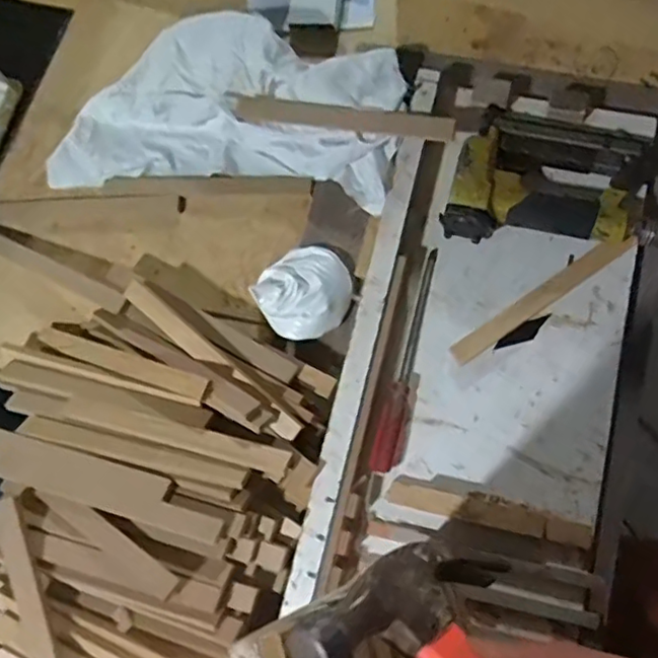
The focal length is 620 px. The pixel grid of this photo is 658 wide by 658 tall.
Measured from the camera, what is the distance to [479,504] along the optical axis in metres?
0.538

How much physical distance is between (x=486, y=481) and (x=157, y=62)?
0.576m

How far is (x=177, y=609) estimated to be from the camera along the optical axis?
1.765ft

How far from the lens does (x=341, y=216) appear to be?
0.671m

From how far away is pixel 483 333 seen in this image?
0.586 m

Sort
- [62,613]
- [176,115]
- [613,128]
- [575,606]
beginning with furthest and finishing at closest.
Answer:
1. [176,115]
2. [613,128]
3. [62,613]
4. [575,606]

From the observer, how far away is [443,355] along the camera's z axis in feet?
1.947

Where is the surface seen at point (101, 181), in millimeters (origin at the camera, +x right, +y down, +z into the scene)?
(-253, -165, 757)

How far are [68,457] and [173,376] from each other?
11.9 centimetres

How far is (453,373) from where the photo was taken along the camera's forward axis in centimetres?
58.8

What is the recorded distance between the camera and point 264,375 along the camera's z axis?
609 mm

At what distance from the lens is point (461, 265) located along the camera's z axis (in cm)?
61.9

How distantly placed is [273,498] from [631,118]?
0.534 meters

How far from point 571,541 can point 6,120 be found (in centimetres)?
79.0

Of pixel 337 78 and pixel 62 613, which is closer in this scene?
pixel 62 613

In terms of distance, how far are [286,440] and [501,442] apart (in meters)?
0.200

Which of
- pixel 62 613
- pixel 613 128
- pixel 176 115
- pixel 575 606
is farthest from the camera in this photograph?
pixel 176 115

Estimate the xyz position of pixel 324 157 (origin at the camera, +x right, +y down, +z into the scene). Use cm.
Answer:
(-0.1, -18.3, 68.9)

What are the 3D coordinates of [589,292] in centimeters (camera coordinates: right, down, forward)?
(25.7, -3.6, 59.0)

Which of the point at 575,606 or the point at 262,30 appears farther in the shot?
the point at 262,30

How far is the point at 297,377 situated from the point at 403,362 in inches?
4.04

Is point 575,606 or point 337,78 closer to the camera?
point 575,606

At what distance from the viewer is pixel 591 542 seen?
518mm
